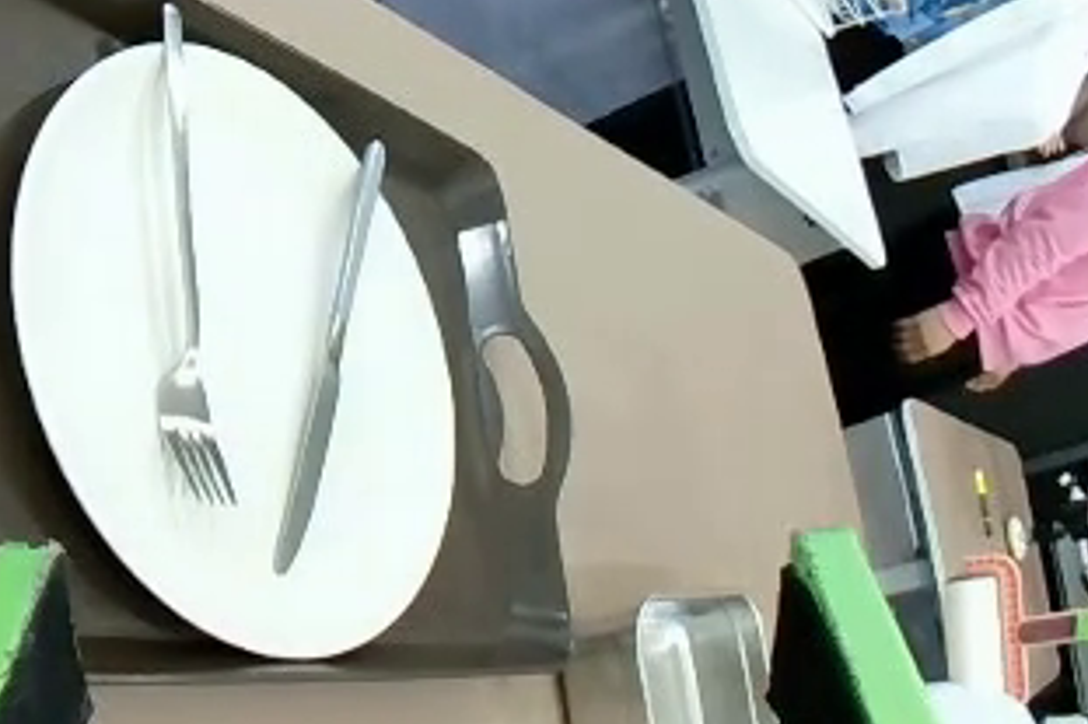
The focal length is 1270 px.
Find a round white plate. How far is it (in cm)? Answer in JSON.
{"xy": [278, 173], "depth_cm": 56.1}
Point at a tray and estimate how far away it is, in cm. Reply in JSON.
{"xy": [12, 5], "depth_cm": 47.4}
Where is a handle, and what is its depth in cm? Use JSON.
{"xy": [369, 162], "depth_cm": 60.2}
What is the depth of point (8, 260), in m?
0.434
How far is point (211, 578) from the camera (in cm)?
44.4
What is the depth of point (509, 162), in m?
0.789
